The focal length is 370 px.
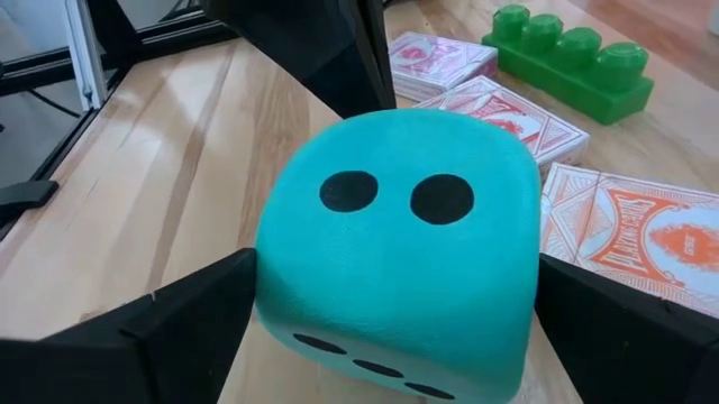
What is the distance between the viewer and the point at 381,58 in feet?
0.473

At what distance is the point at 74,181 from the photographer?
301 millimetres

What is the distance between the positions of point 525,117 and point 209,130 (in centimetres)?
25.0

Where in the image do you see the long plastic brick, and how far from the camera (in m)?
[571,62], 0.233 m

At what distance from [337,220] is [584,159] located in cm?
17.9

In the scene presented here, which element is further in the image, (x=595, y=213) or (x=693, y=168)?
(x=693, y=168)

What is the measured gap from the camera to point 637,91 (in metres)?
0.217

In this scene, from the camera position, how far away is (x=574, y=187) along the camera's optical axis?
0.573 ft

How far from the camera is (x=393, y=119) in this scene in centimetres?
11.5

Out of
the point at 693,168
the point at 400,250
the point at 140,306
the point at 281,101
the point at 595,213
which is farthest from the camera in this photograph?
the point at 281,101

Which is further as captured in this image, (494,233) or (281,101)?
(281,101)

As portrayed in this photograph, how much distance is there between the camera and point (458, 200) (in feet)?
0.304

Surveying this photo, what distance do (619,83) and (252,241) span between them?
236 mm

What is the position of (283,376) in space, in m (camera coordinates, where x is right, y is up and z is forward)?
(-0.033, -0.075, 0.158)

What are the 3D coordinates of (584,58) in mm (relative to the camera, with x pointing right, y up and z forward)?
(142, 92, 229)

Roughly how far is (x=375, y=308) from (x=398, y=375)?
3.1cm

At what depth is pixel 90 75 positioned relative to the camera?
1.305ft

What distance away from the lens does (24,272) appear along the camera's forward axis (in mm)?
237
